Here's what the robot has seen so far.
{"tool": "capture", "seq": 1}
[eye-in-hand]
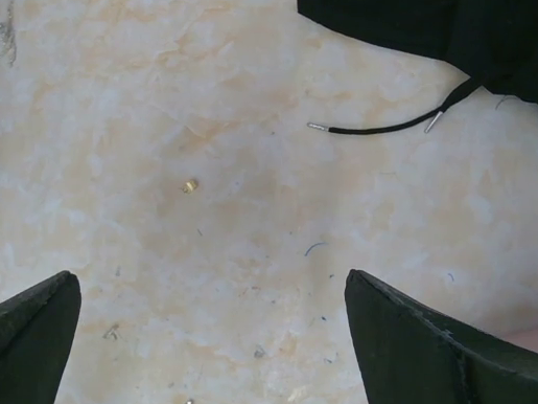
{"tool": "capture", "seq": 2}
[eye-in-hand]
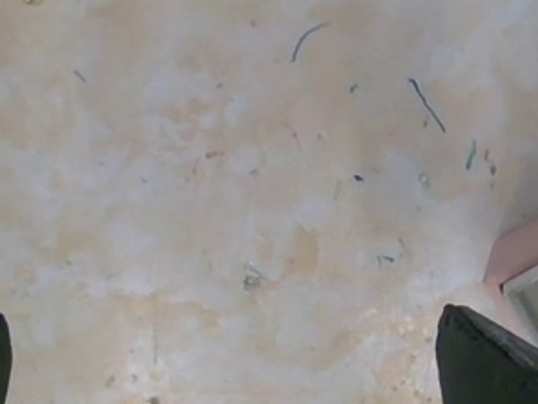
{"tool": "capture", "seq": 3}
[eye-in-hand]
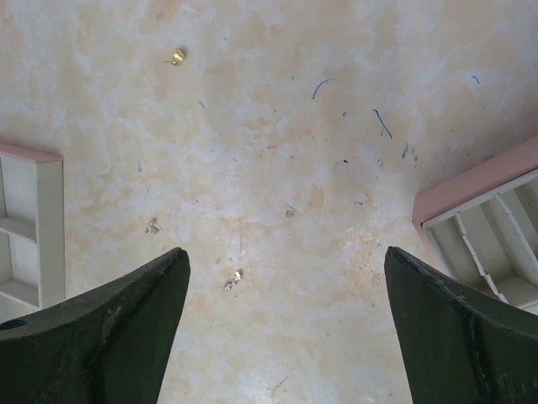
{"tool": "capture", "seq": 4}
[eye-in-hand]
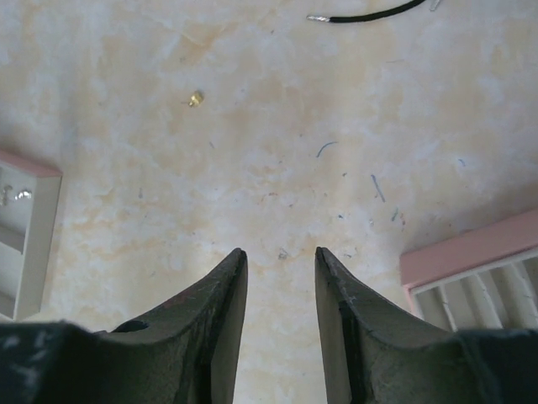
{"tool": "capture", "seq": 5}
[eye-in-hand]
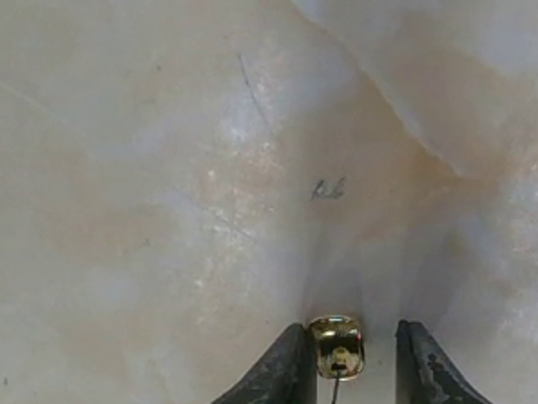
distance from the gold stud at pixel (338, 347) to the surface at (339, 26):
0.060 m
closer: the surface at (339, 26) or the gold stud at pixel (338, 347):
The surface at (339, 26)
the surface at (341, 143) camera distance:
0.134 m
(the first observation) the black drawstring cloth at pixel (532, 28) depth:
0.329 m
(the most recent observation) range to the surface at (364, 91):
0.130 m
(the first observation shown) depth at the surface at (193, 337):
0.396 m
